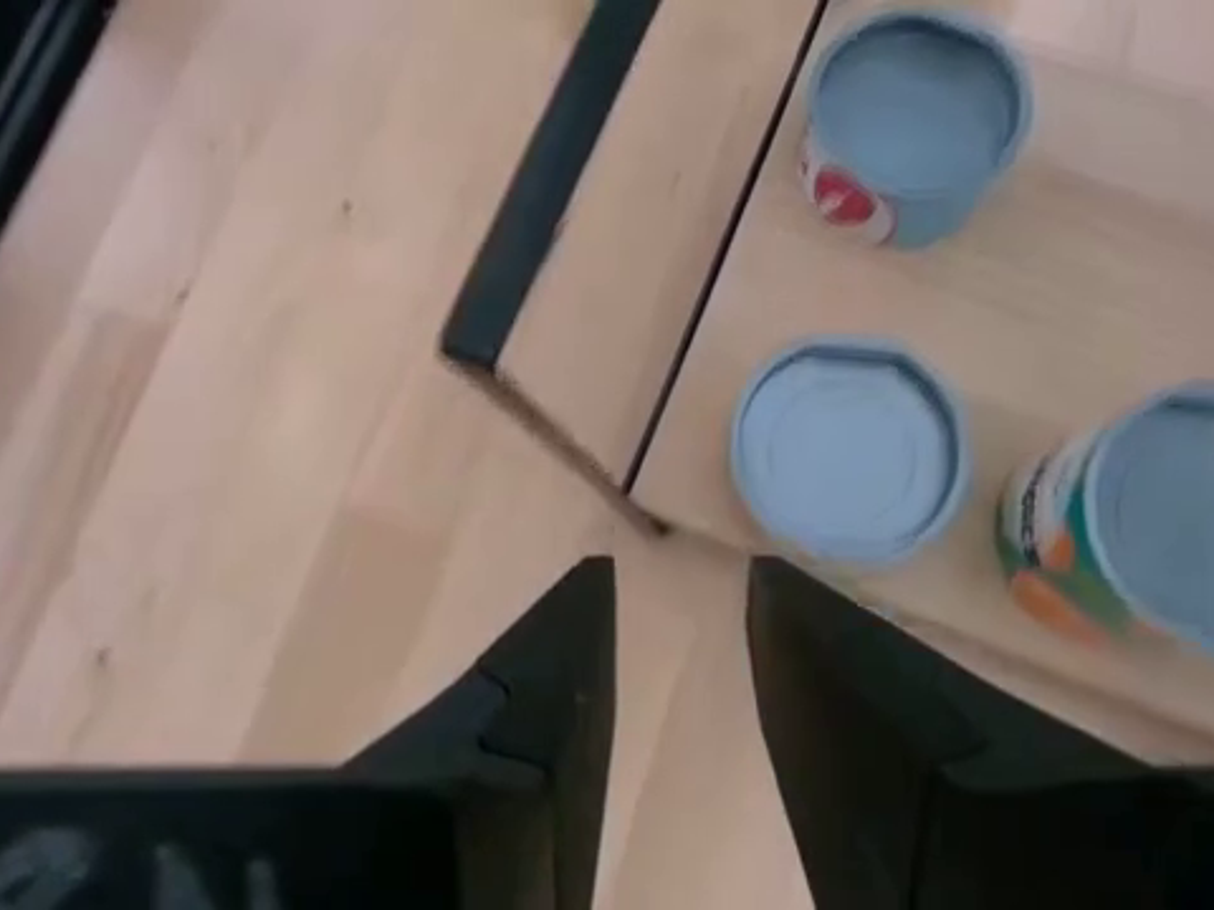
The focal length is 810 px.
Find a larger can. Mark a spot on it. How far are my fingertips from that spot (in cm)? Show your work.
Where the fingertips would meet: pixel (691, 593), depth ≈ 10.9 cm
Larger can: pixel (1189, 527), depth ≈ 18.5 cm
Forward = object depth - fingertip depth = 18.5 - 10.9 = 7.6 cm
Right of the fingertips ≈ 12.3 cm
Down from the fingertips ≈ -0.2 cm
Straight-line distance = √(forward² + right² + down²) = √(7.6² + 12.3² + (-0.2)²) = 14.5 cm
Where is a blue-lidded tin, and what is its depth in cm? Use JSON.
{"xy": [921, 87], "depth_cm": 24.6}
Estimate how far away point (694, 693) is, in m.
0.282
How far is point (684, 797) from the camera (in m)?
0.276
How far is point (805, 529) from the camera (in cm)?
21.6
